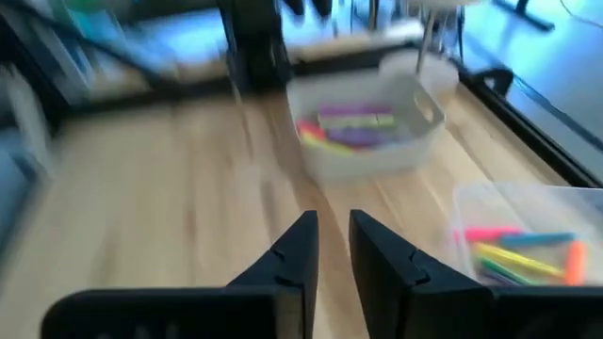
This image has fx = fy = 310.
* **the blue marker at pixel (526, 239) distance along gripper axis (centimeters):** 19.8
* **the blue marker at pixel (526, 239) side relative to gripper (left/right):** right
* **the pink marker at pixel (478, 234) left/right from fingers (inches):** 7.6 right
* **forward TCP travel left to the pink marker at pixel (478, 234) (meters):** 0.214
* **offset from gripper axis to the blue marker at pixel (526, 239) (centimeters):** 23.9 right and 14.0 down
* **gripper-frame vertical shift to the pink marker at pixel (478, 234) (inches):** 5.6 down
